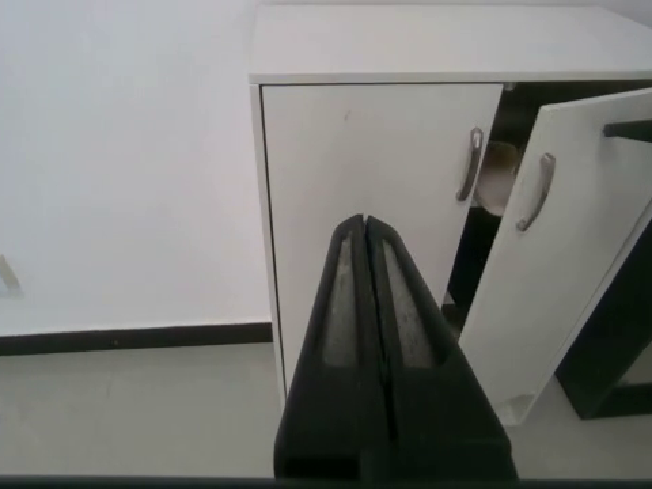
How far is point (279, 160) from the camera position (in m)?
0.467

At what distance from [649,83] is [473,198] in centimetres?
23.0

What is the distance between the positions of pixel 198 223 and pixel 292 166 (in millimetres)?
451

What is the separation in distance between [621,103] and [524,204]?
14.0 cm

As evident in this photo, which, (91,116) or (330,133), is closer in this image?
(330,133)

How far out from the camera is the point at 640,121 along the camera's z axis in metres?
0.438

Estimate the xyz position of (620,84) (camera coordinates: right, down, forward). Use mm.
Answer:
(320, -174, 480)

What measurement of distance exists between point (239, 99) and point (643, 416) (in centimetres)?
113.3

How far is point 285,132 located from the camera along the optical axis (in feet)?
1.465

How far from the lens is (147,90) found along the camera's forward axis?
69.6cm

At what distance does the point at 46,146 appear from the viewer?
2.437 feet

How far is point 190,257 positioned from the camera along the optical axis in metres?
0.927

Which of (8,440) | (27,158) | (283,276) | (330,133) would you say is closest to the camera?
(330,133)

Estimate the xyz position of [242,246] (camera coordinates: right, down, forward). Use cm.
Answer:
(-17.2, 0.4, 92.0)

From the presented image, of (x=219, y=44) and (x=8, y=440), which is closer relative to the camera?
(x=219, y=44)

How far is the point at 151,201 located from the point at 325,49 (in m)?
0.499

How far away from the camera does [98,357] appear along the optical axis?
108.0 centimetres

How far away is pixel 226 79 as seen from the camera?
0.694 meters

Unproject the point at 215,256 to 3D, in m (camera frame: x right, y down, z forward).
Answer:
(-0.231, 0.024, 0.930)

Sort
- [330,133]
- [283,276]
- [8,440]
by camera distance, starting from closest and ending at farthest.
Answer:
1. [330,133]
2. [283,276]
3. [8,440]

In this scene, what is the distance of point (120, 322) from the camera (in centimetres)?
104.0

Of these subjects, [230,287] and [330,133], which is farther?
[230,287]

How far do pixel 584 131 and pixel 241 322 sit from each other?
0.832 meters
